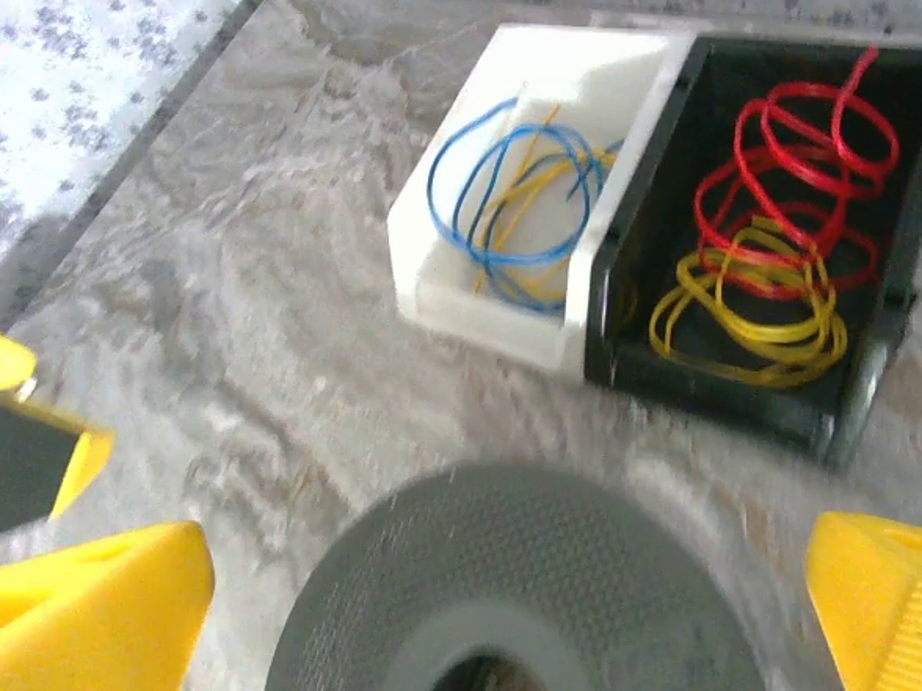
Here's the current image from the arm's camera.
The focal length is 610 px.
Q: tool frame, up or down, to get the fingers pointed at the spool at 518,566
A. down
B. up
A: A.
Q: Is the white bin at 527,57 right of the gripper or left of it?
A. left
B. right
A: B.
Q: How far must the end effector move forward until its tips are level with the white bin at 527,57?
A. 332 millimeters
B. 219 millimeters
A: A.
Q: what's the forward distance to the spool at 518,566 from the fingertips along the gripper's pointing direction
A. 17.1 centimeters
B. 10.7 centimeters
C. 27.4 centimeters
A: B.
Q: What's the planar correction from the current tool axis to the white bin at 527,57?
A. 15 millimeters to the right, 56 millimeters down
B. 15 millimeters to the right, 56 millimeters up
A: B.
